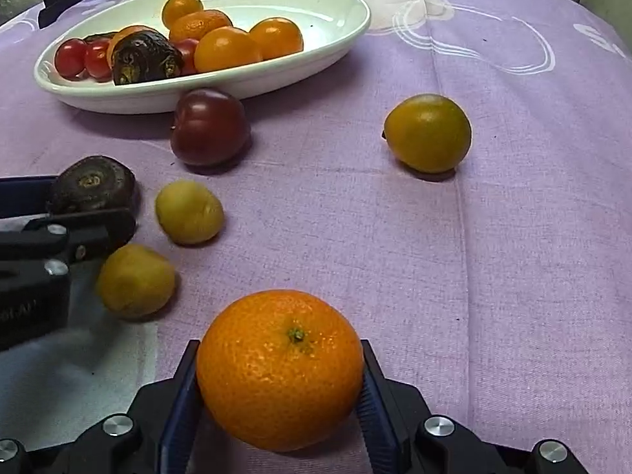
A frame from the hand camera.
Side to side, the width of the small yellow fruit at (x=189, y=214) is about 2.5 centimeters.
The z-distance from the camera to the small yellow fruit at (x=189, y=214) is 15.0 centimeters.
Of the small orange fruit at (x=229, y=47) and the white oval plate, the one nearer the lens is the small orange fruit.
